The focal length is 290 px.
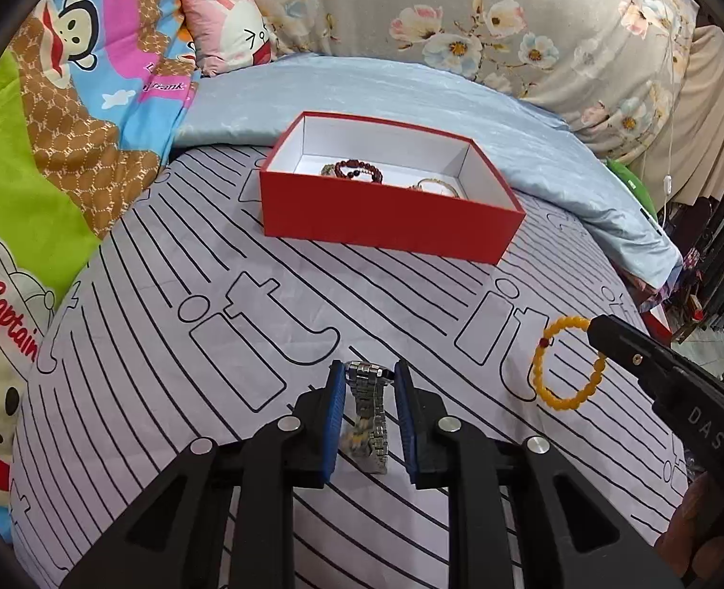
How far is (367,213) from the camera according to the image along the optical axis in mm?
229

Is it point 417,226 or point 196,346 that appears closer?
point 196,346

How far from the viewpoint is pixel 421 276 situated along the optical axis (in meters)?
0.243

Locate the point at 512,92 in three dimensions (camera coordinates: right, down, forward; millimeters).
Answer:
(603, -815, 861)

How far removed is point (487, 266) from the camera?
0.268 metres

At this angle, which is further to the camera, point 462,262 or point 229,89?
point 229,89

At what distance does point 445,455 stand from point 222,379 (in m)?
0.146

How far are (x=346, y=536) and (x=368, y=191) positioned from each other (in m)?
0.229

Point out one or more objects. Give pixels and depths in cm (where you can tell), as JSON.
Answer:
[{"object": "silver metal watch", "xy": [367, 411], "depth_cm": 12.9}, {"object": "red box", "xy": [387, 220], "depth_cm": 23.4}, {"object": "dark red bead bracelet", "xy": [357, 169]}, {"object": "folded light blue quilt", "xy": [416, 106], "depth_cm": 51.3}]

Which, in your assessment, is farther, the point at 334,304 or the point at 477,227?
the point at 477,227

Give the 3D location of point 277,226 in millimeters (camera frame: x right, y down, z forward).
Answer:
(-73, -59, 241)

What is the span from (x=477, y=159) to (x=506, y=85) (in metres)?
0.948

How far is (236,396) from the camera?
15.9 cm

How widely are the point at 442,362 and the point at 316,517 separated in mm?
131

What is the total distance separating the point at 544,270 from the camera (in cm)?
27.8

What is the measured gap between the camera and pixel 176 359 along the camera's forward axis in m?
0.164

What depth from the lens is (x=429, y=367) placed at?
0.627ft

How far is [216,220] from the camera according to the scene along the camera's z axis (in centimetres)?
25.4
